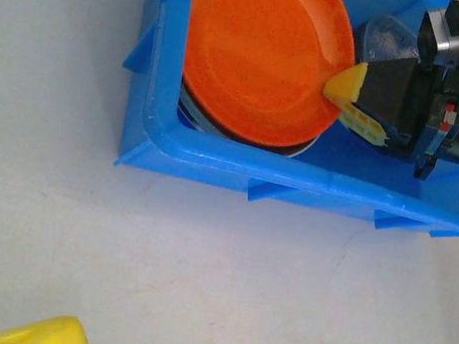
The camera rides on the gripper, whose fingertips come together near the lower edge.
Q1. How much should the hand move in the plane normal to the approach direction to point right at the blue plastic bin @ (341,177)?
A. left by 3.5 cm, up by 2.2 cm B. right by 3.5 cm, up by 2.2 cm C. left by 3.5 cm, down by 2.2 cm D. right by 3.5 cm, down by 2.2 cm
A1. D. right by 3.5 cm, down by 2.2 cm

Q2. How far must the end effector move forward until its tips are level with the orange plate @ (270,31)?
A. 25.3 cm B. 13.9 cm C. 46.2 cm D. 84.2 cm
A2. A. 25.3 cm

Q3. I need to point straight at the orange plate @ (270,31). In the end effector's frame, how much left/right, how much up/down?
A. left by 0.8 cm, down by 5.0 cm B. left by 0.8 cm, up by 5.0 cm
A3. B. left by 0.8 cm, up by 5.0 cm

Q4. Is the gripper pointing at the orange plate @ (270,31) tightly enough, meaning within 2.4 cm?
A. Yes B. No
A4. B. No

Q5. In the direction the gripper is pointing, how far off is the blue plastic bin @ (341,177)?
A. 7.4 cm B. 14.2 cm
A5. B. 14.2 cm

